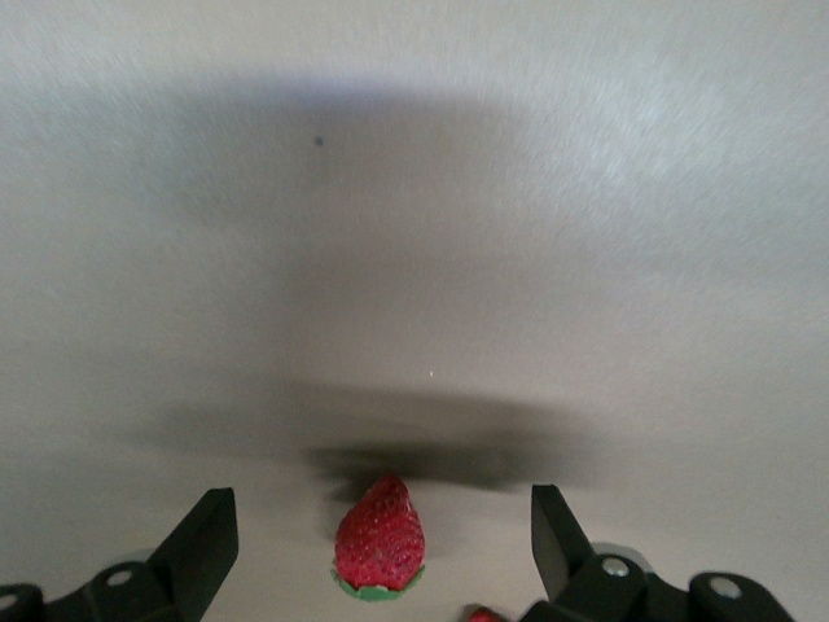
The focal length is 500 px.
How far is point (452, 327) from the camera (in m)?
0.15
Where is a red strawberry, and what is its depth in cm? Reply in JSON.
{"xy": [381, 544], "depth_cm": 15.6}
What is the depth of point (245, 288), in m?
0.15
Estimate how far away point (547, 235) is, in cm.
14.3
